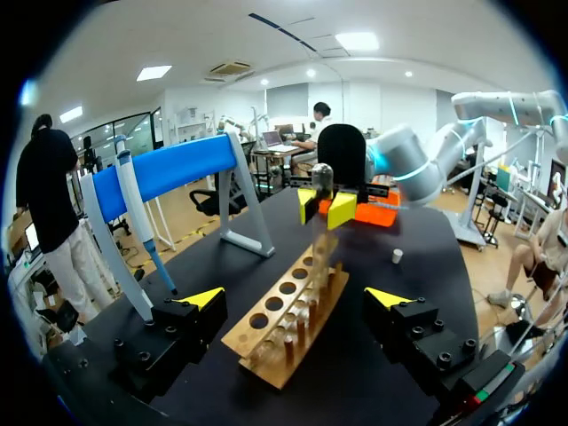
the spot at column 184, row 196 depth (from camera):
10.5ft.
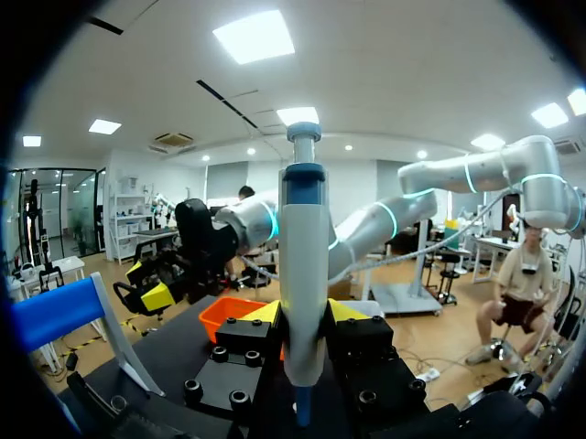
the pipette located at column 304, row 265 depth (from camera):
0.3ft.
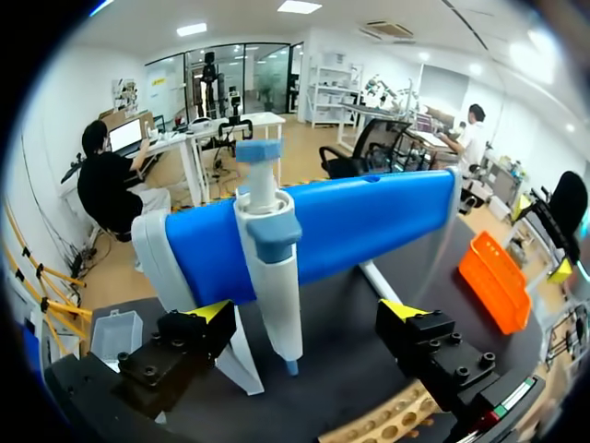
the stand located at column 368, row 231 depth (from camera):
0.5ft.
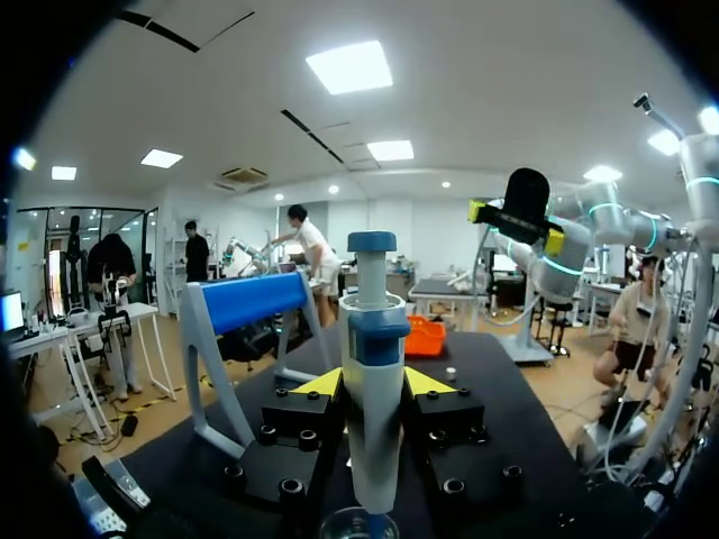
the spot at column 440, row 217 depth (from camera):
17.4ft.
